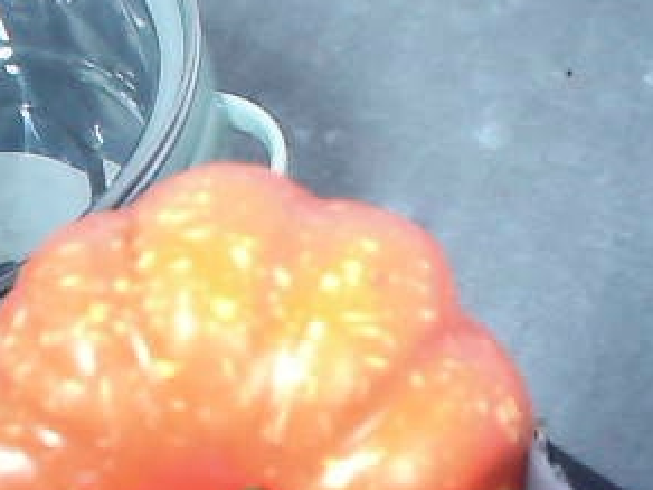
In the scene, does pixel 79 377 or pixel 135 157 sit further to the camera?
pixel 135 157

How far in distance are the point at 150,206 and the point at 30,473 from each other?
38 millimetres

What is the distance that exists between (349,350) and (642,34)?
463 millimetres

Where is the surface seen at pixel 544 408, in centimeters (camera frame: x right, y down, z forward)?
(8.8, 6.7, 42.2)

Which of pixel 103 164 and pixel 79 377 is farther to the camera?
pixel 103 164

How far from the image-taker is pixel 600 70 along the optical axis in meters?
0.53

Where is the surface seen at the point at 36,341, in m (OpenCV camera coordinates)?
(-0.036, 0.012, 0.122)

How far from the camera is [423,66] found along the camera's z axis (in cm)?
53.3

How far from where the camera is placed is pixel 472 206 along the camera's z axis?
18.96 inches

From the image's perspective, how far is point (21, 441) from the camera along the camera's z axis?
119mm

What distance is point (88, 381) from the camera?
119 millimetres

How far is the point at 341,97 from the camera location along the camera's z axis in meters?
0.52

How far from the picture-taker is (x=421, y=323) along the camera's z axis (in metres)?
0.13

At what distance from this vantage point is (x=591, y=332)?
442mm

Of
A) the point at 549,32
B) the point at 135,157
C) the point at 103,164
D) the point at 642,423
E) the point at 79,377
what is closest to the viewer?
the point at 79,377

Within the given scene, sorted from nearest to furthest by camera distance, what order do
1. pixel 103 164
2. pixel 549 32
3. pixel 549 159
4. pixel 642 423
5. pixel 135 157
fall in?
pixel 135 157 → pixel 642 423 → pixel 103 164 → pixel 549 159 → pixel 549 32

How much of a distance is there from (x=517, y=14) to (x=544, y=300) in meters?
0.18

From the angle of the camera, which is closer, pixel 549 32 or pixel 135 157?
pixel 135 157

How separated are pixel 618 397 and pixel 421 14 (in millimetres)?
237

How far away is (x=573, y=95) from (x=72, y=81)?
0.25 meters

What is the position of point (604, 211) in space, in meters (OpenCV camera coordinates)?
(0.126, -0.015, 0.478)

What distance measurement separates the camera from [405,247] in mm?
135

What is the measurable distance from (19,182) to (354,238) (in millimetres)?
365
